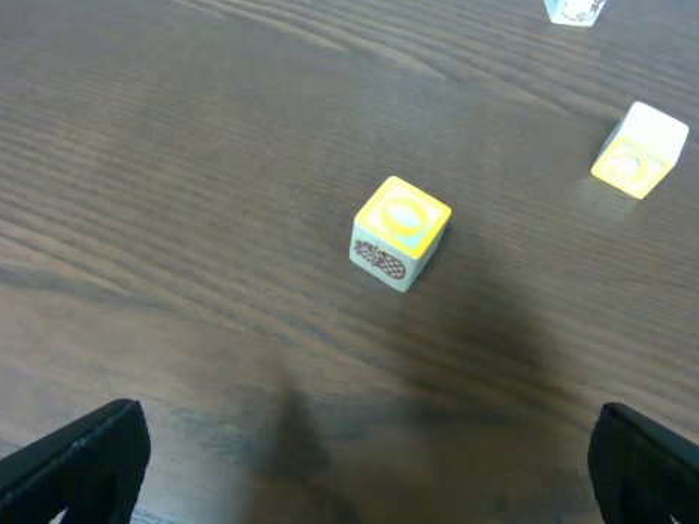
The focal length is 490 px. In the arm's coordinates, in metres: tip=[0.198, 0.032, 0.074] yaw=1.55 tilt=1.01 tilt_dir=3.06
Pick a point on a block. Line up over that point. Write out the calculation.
Block: at (402, 217)
Spot straight below the gripper: (335, 481)
Gap right in the image ≈ 0.020 m
Gap up in the image ≈ 0.092 m
Image right, in the arm's axes = (cos(yaw), sin(yaw)) = (cos(1.55), sin(1.55)) = (0.021, 1.000)
Image up, in the arm's axes = (-sin(yaw), cos(yaw)) = (-1.000, 0.021)
Move = gap right × image right + gap up × image up = 0.020 × (0.021, 1.000) + 0.092 × (-1.000, 0.021) = (-0.092, 0.022) m
Goal = tip + move = (0.198, 0.032) + (-0.092, 0.022) = (0.106, 0.054) m
Length of the move = √((-0.092)² + 0.022²) = 0.095 m
Lined up before the move (within 0.02 m)? 0.095 ≥ 0.02, so no
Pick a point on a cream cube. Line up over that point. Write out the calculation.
Cream cube: at (575, 9)
Spot straight below the gripper: (335, 481)
Gap right in the image ≈ 0.143 m
Gap up in the image ≈ 0.282 m
Image right, in the arm's axes = (cos(yaw), sin(yaw)) = (cos(1.55), sin(1.55)) = (0.021, 1.000)
Image up, in the arm's axes = (-sin(yaw), cos(yaw)) = (-1.000, 0.021)
Move = gap right × image right + gap up × image up = 0.143 × (0.021, 1.000) + 0.282 × (-1.000, 0.021) = (-0.279, 0.149) m
Goal = tip + move = (0.198, 0.032) + (-0.279, 0.149) = (-0.081, 0.181) m
Length of the move = √((-0.279)² + 0.149²) = 0.316 m
Lined up before the move (within 0.02 m)? 0.316 ≥ 0.02, so no
